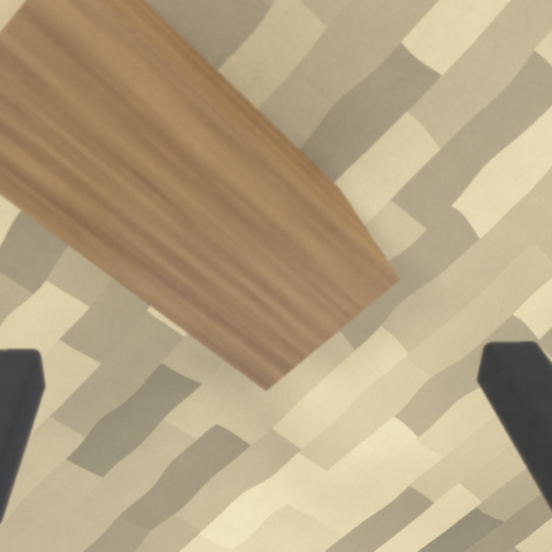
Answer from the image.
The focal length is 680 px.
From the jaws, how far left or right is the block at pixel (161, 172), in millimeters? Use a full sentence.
Taken left-right from the claw, the block at pixel (161, 172) is located 19 millimeters to the left.

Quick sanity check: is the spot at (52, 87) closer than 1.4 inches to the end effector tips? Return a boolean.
false

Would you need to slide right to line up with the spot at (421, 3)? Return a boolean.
true

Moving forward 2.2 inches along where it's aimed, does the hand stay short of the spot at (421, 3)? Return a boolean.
true

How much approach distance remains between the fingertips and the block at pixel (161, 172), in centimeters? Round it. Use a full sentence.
Along where the gripper points, the separation between its tips and the block at pixel (161, 172) is 2 centimeters.

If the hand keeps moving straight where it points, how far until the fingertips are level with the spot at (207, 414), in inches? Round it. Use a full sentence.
The spot at (207, 414) lies ahead of the gripper tips, along the gripper axis, by 3 inches.

